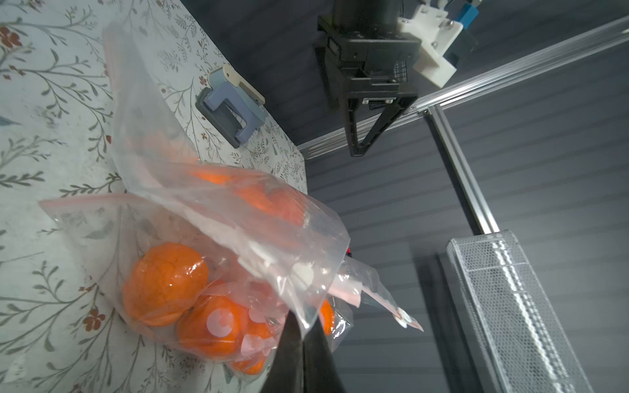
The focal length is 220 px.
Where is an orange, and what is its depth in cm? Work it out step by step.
Position in the image: (165, 277)
Edges: (135, 264), (193, 306)
Apparent size = √((193 − 135)² + (306 − 264)²) = 72 px
True size ≈ 6.2 cm
Distance = focal length × true size / apparent size = 220 × 6.2 / 72 = 18.9 cm
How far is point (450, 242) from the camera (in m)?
0.484
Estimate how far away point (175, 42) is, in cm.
35.5
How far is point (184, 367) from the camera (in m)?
0.246
